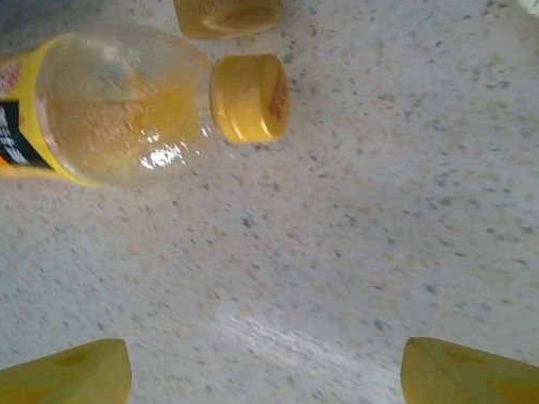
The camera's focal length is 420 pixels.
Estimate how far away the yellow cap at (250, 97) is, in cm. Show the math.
Real size ≈ 2.8 cm
Opposite edges: (250, 56), (250, 141)
Apparent size = 141 - 56 = 85 px
Distance from the camera = focal length * real size / apparent size = 420 * 2.8 / 85 = 13.8 cm
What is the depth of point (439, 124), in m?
0.155
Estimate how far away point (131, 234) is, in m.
0.220
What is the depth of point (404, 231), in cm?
16.5
